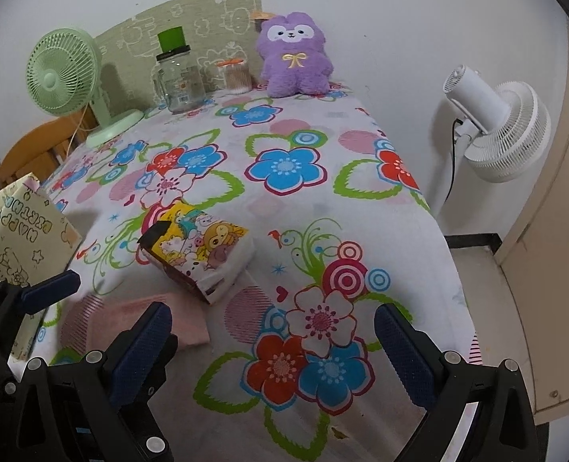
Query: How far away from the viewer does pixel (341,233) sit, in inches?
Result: 6.8
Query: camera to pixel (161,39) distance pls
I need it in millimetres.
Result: 320
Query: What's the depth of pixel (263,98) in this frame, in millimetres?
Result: 417
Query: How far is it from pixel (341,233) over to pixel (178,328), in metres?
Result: 0.126
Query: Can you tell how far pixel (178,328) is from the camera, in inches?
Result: 5.0
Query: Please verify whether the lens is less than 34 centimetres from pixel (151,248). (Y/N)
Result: Y
